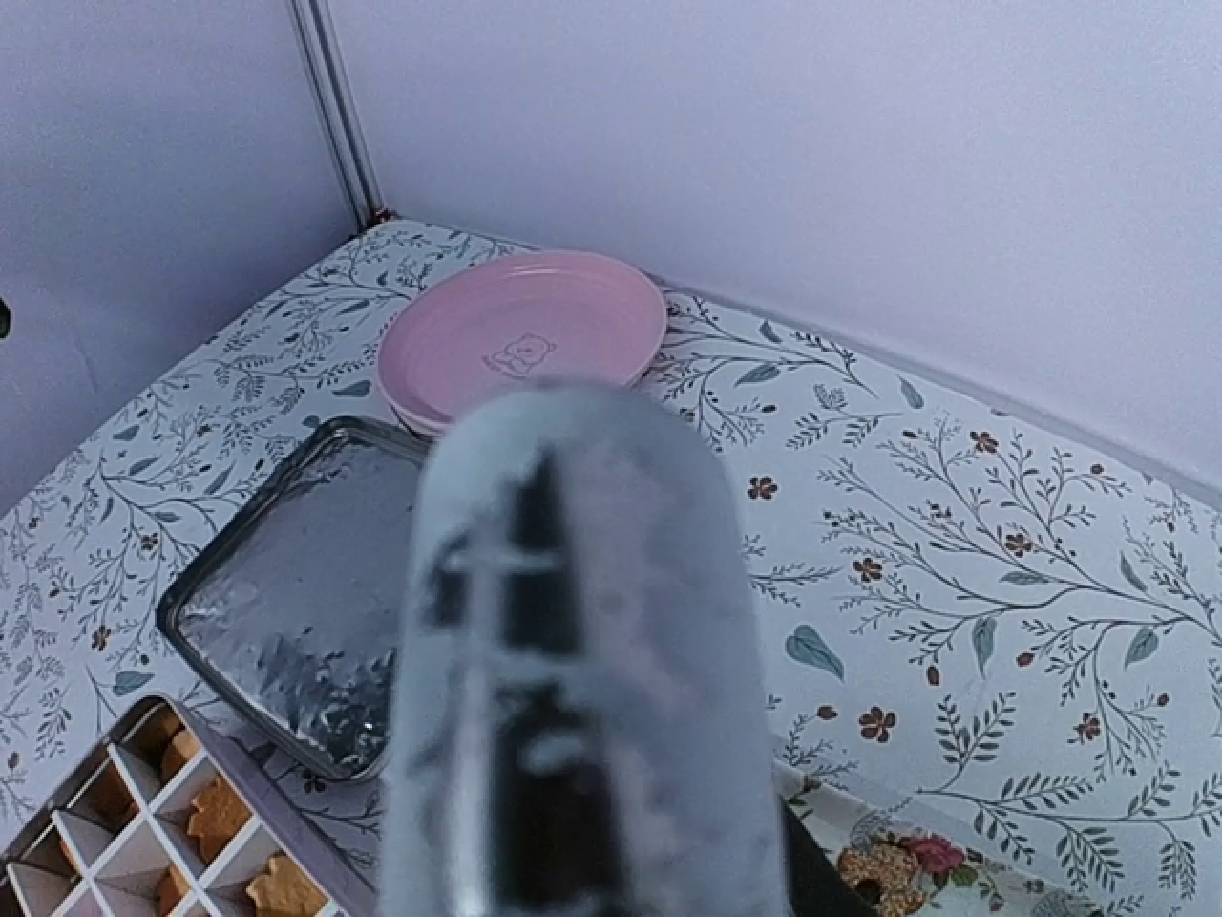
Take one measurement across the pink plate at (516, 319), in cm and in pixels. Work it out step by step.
Real size ≈ 19.6 cm
Edges: (379, 369), (660, 296)
Apparent size = sqrt((660 - 379)^2 + (369 - 296)^2) = 290 px
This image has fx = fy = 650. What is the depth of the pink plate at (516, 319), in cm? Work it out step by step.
Distance from the camera = focal length * real size / apparent size = 650 * 19.6 / 290 = 43.9 cm
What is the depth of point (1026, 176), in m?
0.293
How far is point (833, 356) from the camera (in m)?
0.415
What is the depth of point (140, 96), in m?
0.423
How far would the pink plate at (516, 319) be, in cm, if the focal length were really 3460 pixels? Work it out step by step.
Distance from the camera = focal length * real size / apparent size = 3460 * 19.6 / 290 = 233.8 cm
